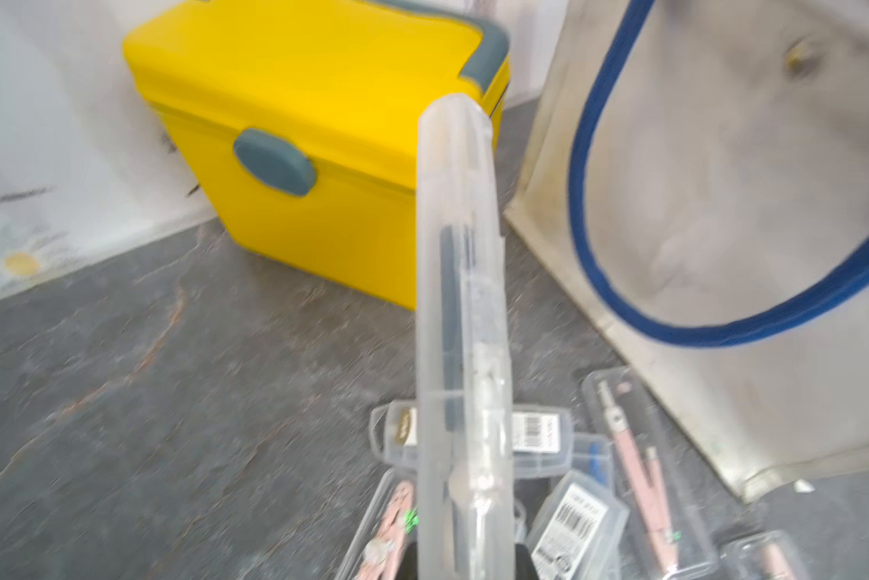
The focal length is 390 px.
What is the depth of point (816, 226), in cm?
16.8
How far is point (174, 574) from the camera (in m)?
0.23
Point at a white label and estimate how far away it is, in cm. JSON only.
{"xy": [573, 526], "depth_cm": 21.3}
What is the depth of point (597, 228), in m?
0.27
